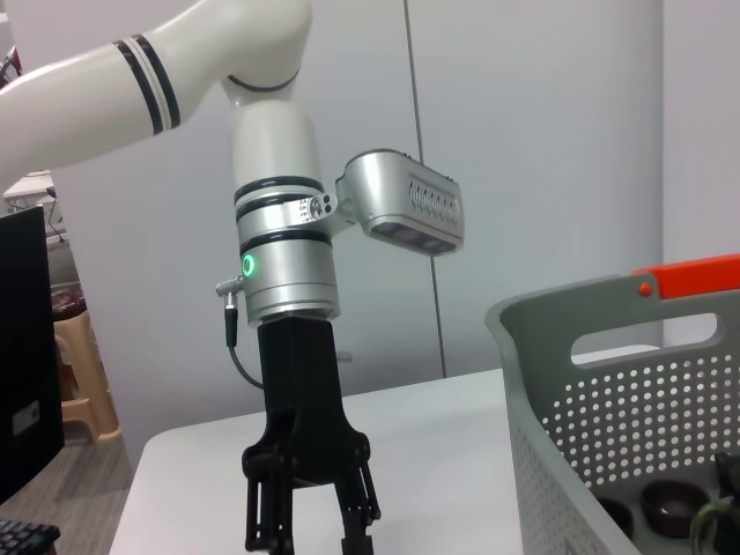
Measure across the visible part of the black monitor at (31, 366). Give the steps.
Physical span ≈ 35.3 cm
Edge pixels: (31, 209), (31, 478)
Apparent span = 478 - 209 = 269 px
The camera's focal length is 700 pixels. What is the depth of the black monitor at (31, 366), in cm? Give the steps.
Depth = focal length × physical span / apparent span = 700 × 35.3 / 269 = 91.9 cm
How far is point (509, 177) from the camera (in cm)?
77.0
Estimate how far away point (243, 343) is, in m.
0.81
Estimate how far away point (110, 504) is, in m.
1.92
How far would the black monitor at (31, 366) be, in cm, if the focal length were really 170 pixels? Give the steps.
Depth = focal length × physical span / apparent span = 170 × 35.3 / 269 = 22.3 cm
